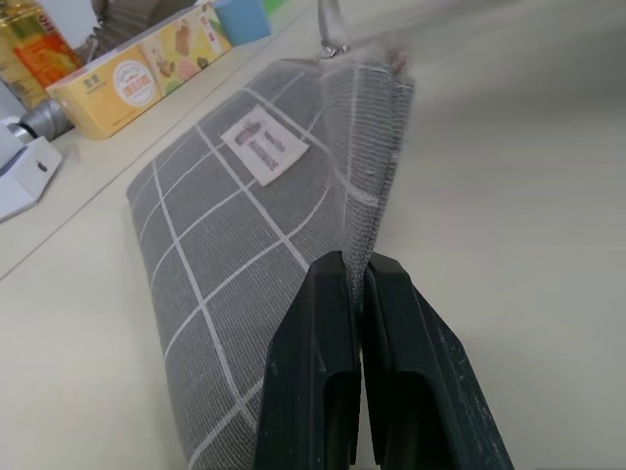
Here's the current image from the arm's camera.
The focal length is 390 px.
* **distance the fabric seen at column 377, row 176 to point column 211, row 47 (inches):** 18.7
* **distance point column 584, row 442 to point column 295, row 307 (inches):** 2.6
* **distance point column 157, row 272 to point column 161, row 336 (inches):** 1.4
* **distance point column 270, row 345 to point column 418, row 310 (inches):** 1.1
* **the fabric seen at column 377, row 176 distance to camera (inches):** 3.0
